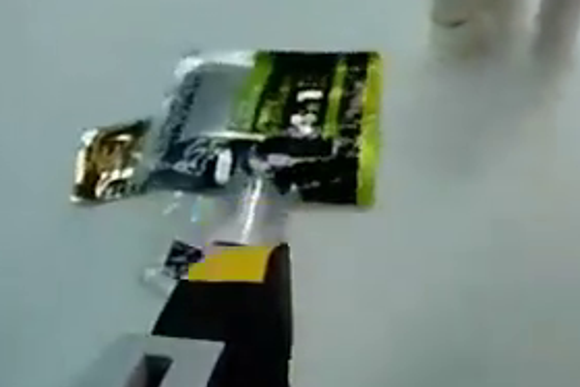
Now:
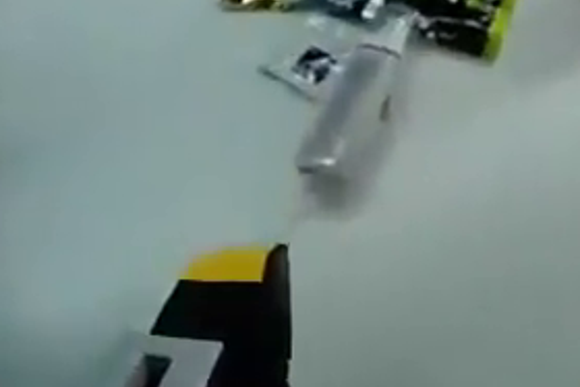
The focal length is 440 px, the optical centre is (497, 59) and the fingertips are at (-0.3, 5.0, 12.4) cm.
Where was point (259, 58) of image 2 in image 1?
[133, 259]
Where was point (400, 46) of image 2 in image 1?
[257, 228]
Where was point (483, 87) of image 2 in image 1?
[368, 234]
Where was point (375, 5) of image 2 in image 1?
[226, 163]
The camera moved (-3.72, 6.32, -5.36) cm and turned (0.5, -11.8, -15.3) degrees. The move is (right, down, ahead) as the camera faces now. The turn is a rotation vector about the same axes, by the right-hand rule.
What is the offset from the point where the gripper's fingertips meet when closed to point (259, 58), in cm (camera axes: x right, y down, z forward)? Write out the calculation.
Same point in image 1: (133, 259)
Lens distortion: too large to triangulate
Depth by eye ~ 25.3 cm
Right of the camera ~ -15.3 cm
Down from the camera ~ 0.0 cm
From the fingertips = (right, down, depth) - fingertips = (-15.3, 0.0, 25.3) - (-0.3, 5.0, 12.4) = (-15.0, -5.0, 12.9) cm
Would the fingertips close on that exact spot? no
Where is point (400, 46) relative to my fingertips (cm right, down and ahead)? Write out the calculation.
Same point in image 1: (257, 228)
Lens distortion: too large to triangulate
Depth by eye ~ 24.8 cm
Right of the camera = (x - centre x) * depth / focal length = (400 - 497) * 24.8 / 440 = -5.5 cm
Down from the camera = (y - centre y) * depth / focal length = (46 - 59) * 24.8 / 440 = -0.7 cm
From the fingertips = (right, down, depth) - fingertips = (-5.5, -0.7, 24.8) - (-0.3, 5.0, 12.4) = (-5.2, -5.7, 12.4) cm
Would the fingertips close on that exact spot? no
